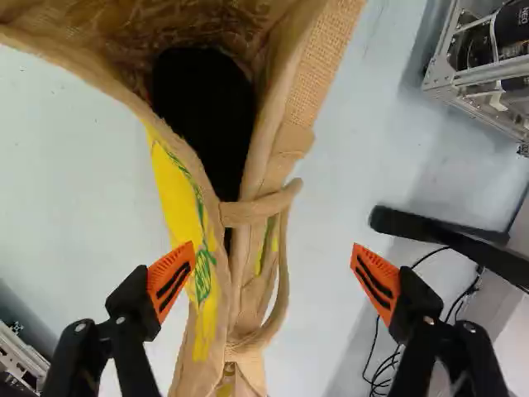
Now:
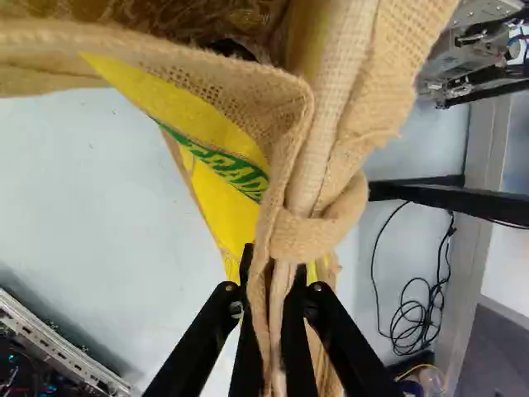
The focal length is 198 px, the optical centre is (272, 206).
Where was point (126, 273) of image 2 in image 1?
[89, 249]
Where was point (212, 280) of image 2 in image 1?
hidden
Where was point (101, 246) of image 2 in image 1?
[62, 207]
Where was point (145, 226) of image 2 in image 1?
[129, 195]
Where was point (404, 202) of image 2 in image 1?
[443, 247]
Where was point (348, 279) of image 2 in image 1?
[351, 317]
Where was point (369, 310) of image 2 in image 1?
[361, 353]
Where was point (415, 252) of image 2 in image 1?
hidden
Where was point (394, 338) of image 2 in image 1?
[375, 385]
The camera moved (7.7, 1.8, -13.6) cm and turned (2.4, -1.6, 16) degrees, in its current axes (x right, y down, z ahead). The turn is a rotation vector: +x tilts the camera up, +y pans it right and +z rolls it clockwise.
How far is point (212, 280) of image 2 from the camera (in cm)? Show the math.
In image 1: hidden, so can't triangulate
Depth ~ 60.0 cm
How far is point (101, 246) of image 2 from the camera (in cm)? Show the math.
In image 1: (62, 207)
Lens distortion: too large to triangulate
Depth ~ 49.9 cm
